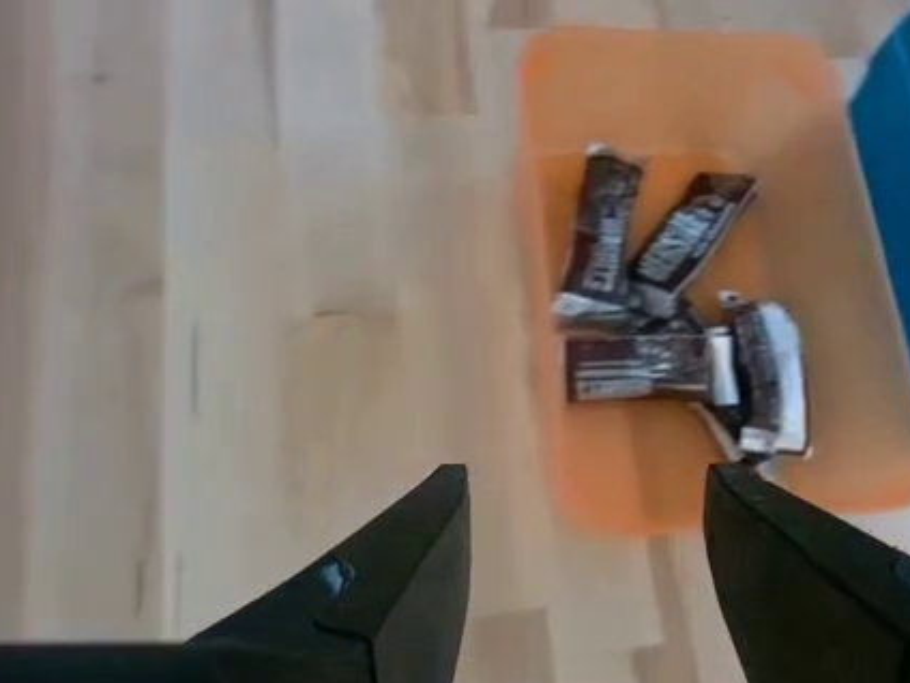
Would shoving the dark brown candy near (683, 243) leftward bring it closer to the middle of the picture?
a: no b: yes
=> b
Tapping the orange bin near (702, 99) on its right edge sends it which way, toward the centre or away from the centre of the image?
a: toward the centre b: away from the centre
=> a
